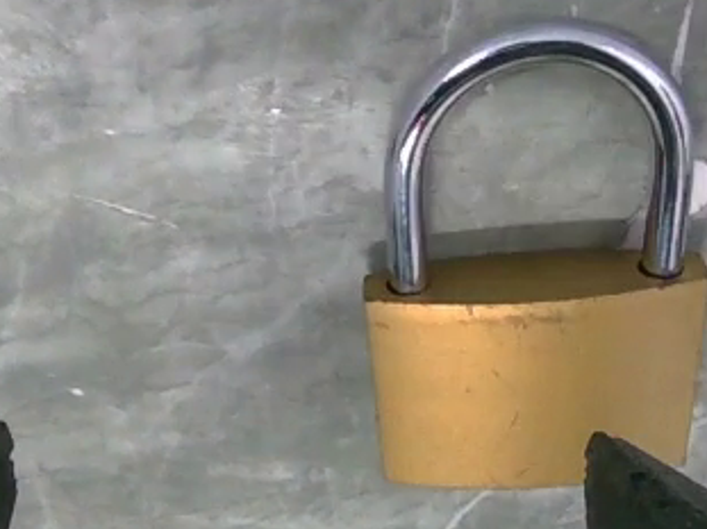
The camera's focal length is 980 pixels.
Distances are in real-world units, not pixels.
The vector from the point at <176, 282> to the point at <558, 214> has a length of 0.079 m.
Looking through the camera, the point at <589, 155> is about 0.188 m away.
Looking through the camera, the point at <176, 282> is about 0.205 m away.
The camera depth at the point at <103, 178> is 0.192 m.
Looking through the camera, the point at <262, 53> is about 0.178 m away.
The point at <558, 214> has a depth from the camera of 0.195 m.
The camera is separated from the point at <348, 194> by 0.193 m.
